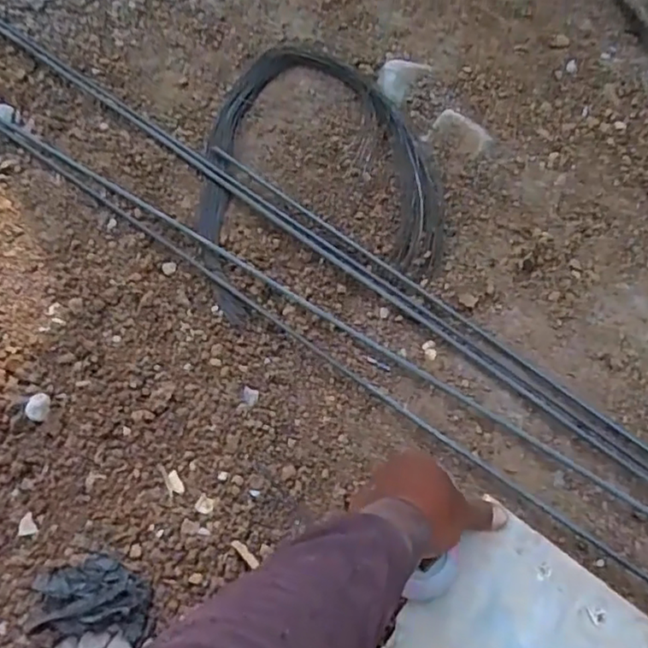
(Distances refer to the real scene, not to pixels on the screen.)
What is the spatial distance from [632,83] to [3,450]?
2.926ft

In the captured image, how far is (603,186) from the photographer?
740mm

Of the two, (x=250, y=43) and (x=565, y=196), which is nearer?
(x=565, y=196)

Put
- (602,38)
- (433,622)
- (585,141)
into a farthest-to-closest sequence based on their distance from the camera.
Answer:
(602,38) > (585,141) > (433,622)

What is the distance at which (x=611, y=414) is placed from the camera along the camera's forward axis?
0.630 metres

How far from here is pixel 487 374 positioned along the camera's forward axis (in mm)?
640

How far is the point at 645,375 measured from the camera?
25.35 inches

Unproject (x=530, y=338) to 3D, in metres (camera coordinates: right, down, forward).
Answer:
(0.226, 0.016, 0.661)

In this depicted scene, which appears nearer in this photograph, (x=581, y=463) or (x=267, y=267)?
(x=581, y=463)

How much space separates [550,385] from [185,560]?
1.344ft

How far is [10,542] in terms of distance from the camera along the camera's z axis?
1.909ft

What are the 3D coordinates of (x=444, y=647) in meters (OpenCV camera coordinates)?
(0.092, 0.247, 0.461)

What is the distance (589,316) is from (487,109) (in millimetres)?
313

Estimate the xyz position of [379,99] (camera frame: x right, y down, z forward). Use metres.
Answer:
(0.072, -0.288, 0.775)

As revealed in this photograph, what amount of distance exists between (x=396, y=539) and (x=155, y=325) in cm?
40.7

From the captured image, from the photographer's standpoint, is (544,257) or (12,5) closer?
(544,257)

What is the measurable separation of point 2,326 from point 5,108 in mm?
327

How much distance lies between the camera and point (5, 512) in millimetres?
596

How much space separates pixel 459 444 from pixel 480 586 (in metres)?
0.149

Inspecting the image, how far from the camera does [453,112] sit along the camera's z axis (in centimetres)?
79.0

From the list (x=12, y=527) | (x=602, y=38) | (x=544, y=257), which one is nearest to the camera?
(x=12, y=527)

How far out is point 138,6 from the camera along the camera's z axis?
2.937 ft

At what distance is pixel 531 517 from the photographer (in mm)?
578
